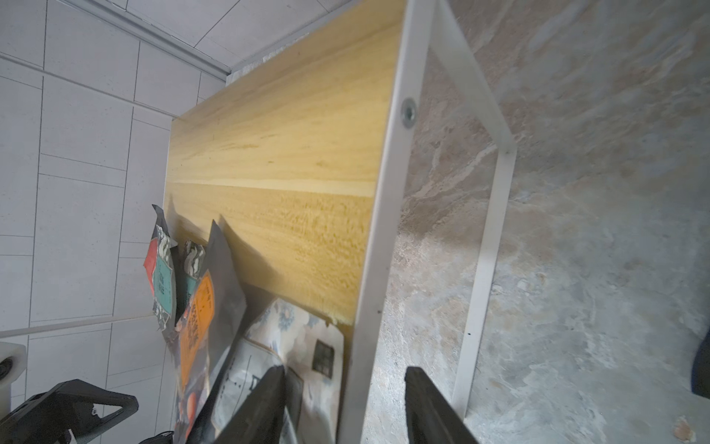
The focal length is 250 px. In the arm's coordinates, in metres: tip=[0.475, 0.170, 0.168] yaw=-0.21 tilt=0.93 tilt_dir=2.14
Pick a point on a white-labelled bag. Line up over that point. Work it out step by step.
White-labelled bag: at (276, 330)
Going straight down, the gripper lands at: (345, 377)
Gap right in the picture ≈ -0.019 m
Gap up in the picture ≈ 0.015 m
Picture right, in the arm's axes = (cos(yaw), sin(yaw)) = (cos(-0.21), sin(-0.21)) = (0.978, -0.208)
Picture up, in the arm's axes = (-sin(yaw), cos(yaw)) = (0.208, 0.978)
Move = gap right × picture right + gap up × picture up = -0.019 × (0.978, -0.208) + 0.015 × (0.208, 0.978) = (-0.015, 0.019) m
Target = tip + move = (0.475, 0.170) + (-0.015, 0.019) = (0.460, 0.189) m
Distance to move = √((-0.015)² + 0.019²) = 0.024 m
Lined up before the move (within 0.02 m)? 0.024 ≥ 0.02, so no
